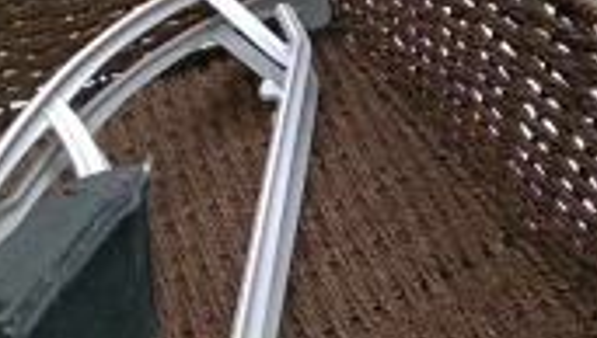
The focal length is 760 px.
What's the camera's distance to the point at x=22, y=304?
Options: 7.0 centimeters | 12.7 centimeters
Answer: 7.0 centimeters
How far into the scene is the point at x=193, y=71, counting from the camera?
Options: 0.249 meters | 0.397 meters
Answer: 0.397 meters
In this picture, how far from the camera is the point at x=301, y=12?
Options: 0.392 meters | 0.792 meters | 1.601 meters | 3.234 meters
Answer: 0.392 meters
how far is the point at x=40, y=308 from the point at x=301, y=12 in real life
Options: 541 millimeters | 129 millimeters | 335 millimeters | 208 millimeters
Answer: 335 millimeters
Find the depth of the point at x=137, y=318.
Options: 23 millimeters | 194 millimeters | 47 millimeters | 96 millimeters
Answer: 96 millimeters
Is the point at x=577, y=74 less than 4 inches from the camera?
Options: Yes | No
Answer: No
